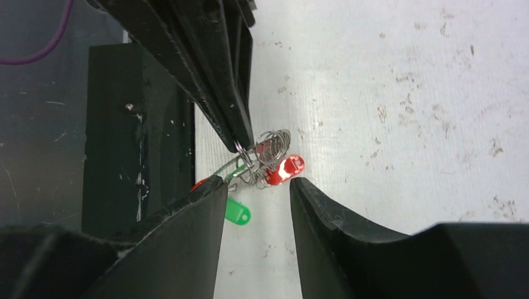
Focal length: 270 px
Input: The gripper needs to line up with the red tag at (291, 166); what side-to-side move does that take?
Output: 3.6 cm right
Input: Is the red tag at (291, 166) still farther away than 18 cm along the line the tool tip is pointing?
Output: No
